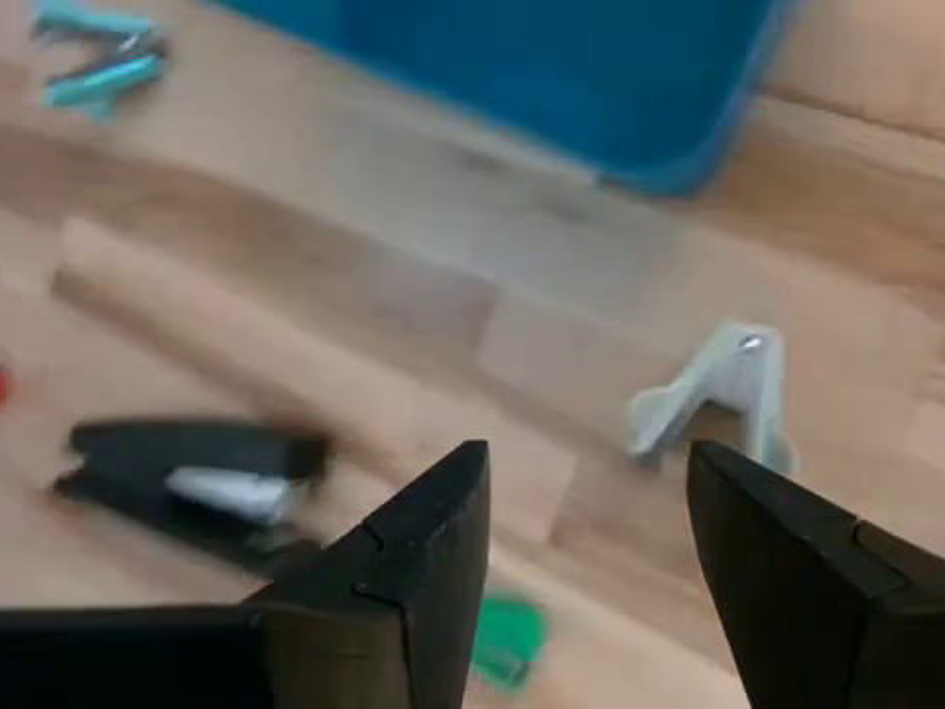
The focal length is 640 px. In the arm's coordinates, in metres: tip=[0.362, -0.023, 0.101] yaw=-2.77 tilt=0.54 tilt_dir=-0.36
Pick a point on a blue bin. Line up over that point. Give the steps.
Blue bin: at (619, 77)
Where the gripper would land: (698, 416)
Offset right in the picture ≈ -0.029 m
Offset up in the picture ≈ 0.112 m
Picture right, in the arm's axes = (cos(yaw), sin(yaw)) = (cos(-2.77), sin(-2.77)) = (-0.932, -0.363)
Picture up, in the arm's axes = (-sin(yaw), cos(yaw)) = (0.363, -0.932)
Move = offset right × picture right + offset up × picture up = -0.029 × (-0.932, -0.363) + 0.112 × (0.363, -0.932) = (0.068, -0.094) m
New position = tip + move = (0.362, -0.023) + (0.068, -0.094) = (0.430, -0.117) m
Distance to move = √(0.068² + (-0.094)²) = 0.116 m
Lined up to begin with (within 0.02 m)? 0.116 ≥ 0.02, so no
